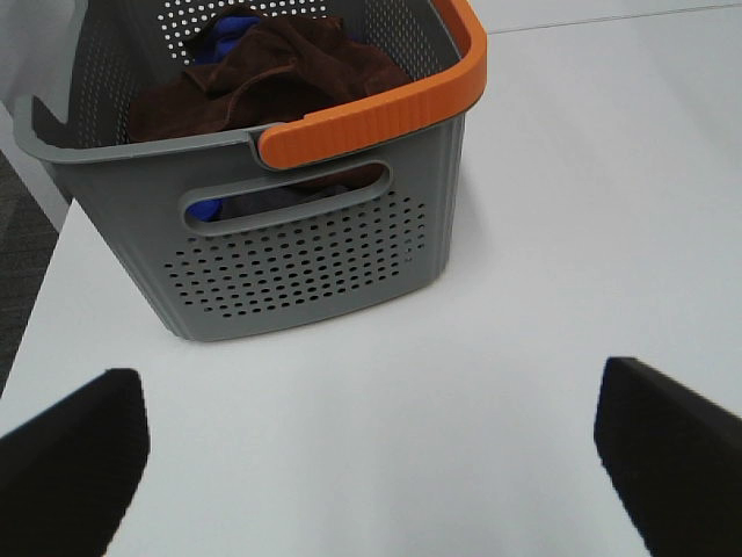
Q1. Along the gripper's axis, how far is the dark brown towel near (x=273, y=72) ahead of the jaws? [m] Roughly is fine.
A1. Around 0.37 metres to go.

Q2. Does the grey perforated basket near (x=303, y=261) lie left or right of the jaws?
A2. Left, I think.

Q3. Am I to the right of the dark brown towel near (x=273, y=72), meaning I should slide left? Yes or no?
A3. yes

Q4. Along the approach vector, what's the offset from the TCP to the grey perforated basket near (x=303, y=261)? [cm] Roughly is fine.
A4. Estimated 25 centimetres.

